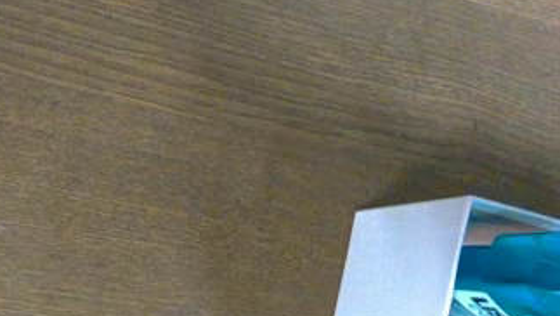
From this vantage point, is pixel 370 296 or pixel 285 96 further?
pixel 285 96

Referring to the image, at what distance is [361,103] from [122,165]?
0.465ft

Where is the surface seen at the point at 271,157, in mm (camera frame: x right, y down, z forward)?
(-6, 0, 315)

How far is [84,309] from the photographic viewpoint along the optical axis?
0.267 meters

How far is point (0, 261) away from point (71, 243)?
0.118 ft

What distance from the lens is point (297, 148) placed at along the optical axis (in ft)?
1.055

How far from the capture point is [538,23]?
39.0cm

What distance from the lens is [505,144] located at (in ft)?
1.205

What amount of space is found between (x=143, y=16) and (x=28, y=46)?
0.208 feet

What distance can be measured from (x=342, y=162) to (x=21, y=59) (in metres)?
0.183

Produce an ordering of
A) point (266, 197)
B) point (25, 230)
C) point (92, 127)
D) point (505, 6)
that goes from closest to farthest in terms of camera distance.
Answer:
1. point (25, 230)
2. point (92, 127)
3. point (266, 197)
4. point (505, 6)

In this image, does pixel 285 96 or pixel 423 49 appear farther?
pixel 423 49

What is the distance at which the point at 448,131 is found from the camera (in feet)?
1.167

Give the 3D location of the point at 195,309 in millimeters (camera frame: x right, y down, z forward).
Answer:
(-44, 79, 286)

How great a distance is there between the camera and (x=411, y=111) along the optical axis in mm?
350

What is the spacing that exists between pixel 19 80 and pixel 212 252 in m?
0.135

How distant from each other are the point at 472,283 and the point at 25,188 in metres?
0.208

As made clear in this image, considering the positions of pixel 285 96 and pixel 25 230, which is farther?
pixel 285 96

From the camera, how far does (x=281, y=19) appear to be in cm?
33.2

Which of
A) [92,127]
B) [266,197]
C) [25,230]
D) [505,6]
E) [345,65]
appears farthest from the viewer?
[505,6]

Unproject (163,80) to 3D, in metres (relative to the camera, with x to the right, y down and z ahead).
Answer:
(-0.063, -0.042, 0.302)

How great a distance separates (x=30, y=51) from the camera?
0.280 metres

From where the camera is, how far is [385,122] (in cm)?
34.3
